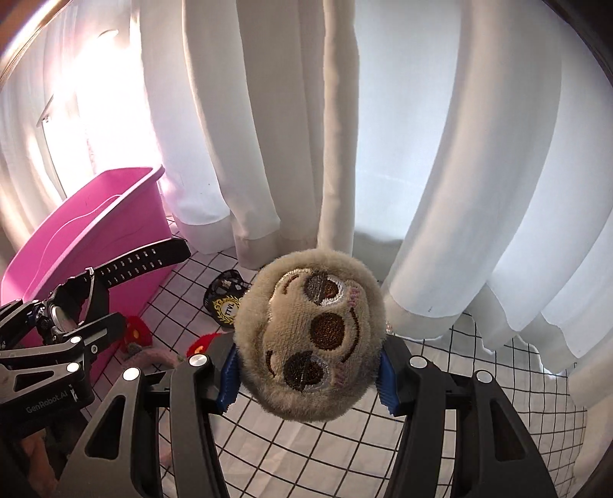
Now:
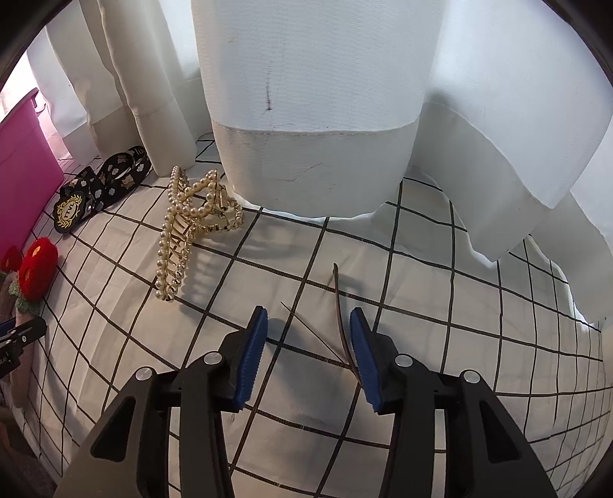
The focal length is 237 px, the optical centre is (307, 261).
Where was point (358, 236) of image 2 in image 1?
[436, 347]
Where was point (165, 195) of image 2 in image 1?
hidden
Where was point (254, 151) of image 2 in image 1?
[413, 319]
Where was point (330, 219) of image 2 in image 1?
[425, 340]
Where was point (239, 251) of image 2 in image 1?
hidden
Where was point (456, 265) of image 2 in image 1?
[476, 355]
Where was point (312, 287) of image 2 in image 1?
hidden
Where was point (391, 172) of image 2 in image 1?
[455, 320]
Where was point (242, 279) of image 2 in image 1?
hidden
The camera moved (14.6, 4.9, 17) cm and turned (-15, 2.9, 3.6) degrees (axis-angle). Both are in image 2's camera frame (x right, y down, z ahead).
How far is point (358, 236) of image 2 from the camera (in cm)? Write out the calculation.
Same point in image 1: (436, 347)
Lens distortion: too large to triangulate
Depth by eye ≈ 15.3 cm
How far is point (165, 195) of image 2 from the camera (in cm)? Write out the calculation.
Same point in image 1: hidden, so can't triangulate
Depth by eye ≈ 17.0 cm
